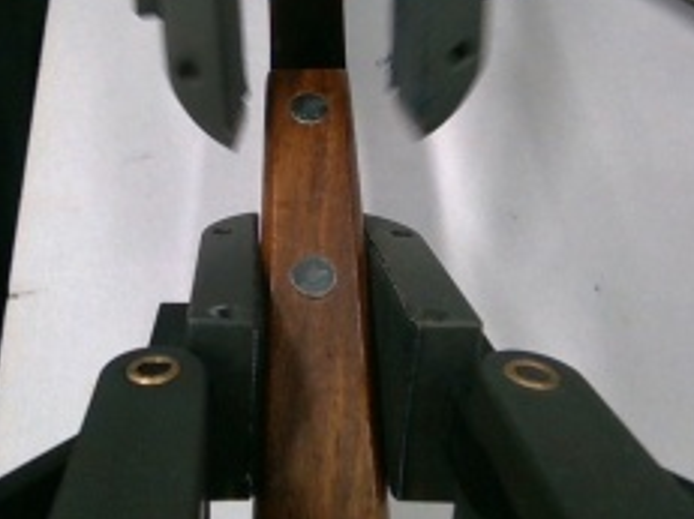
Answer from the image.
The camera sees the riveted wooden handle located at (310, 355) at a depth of 7.2cm.
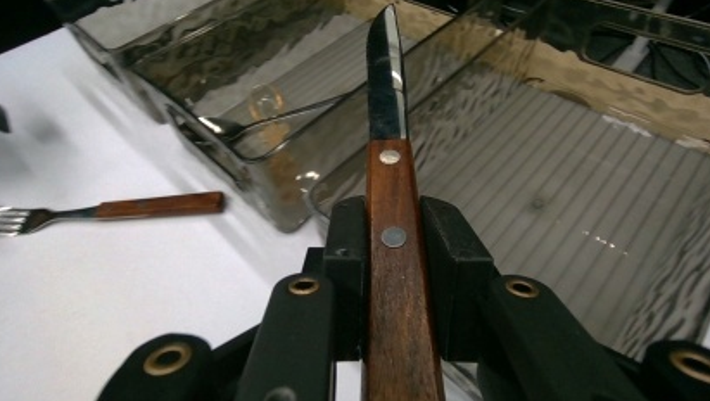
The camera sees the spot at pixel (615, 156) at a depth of 27.5cm.
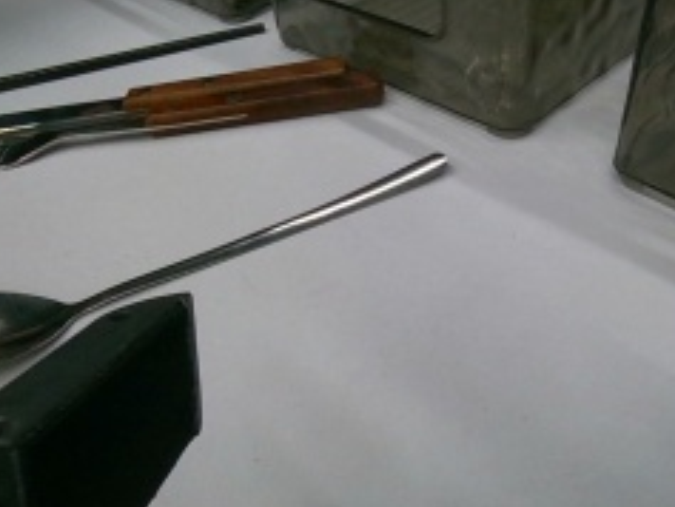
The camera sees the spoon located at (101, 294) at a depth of 20.5cm.
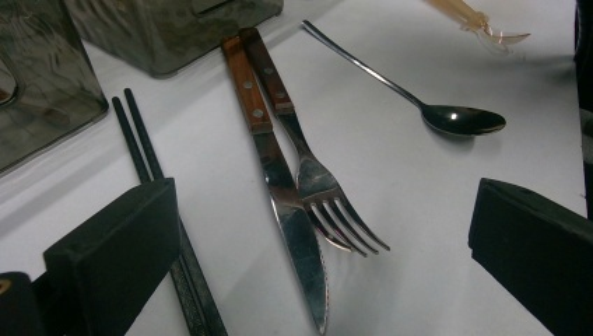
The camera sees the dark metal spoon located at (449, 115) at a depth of 19.9cm.
